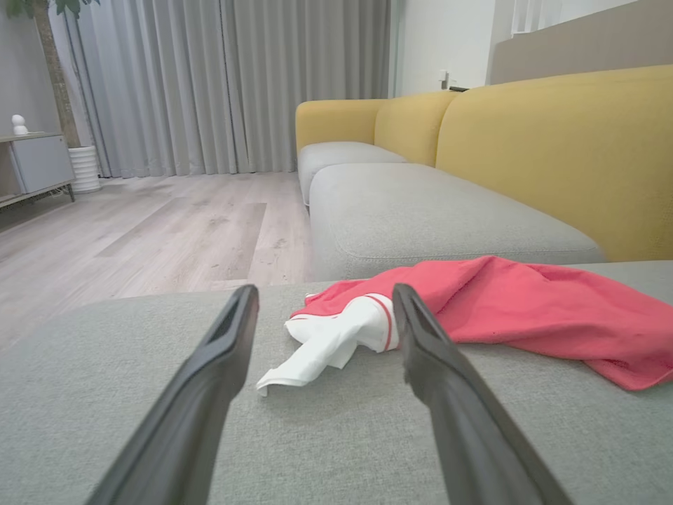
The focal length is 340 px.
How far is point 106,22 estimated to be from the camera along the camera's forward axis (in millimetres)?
2922

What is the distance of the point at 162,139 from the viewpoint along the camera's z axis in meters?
3.305

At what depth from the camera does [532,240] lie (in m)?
0.687

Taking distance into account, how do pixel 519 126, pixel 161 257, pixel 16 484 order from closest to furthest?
pixel 16 484, pixel 519 126, pixel 161 257

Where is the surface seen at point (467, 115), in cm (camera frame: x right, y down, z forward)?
(51.4, -53.8, 138.4)

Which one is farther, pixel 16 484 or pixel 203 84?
pixel 203 84

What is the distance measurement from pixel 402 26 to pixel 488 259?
3.208m

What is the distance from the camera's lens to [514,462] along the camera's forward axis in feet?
0.204

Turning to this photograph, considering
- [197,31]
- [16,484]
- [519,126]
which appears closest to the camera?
[16,484]

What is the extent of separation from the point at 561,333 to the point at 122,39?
3935 millimetres

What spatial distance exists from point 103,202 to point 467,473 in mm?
2933

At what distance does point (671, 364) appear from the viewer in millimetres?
259

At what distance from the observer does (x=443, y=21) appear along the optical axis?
2.183 m

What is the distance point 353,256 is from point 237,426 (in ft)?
1.491

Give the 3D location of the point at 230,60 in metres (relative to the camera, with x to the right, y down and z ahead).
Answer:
(-0.969, -1.765, 3.170)

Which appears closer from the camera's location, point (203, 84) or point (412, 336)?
point (412, 336)

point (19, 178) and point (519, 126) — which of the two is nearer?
point (519, 126)

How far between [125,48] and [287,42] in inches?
56.87

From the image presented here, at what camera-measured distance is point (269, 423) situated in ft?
0.755

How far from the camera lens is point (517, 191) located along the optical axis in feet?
3.456

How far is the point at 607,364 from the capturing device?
26.4 centimetres

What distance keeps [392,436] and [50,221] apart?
99.29 inches

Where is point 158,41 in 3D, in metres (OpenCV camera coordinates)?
(-1.592, -1.886, 3.030)
